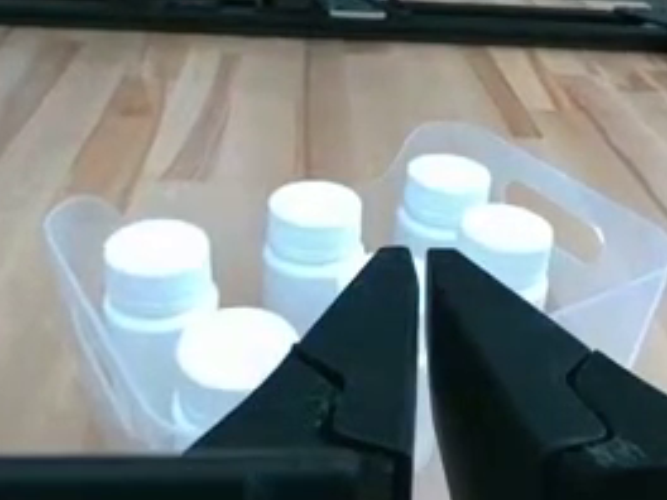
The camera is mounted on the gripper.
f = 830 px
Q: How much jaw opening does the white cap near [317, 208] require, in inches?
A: 1.4 inches
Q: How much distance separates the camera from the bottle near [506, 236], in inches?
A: 11.9 inches
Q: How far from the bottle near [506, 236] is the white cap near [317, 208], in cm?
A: 7.3 centimeters
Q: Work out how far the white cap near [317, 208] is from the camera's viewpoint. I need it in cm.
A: 31.9 centimeters
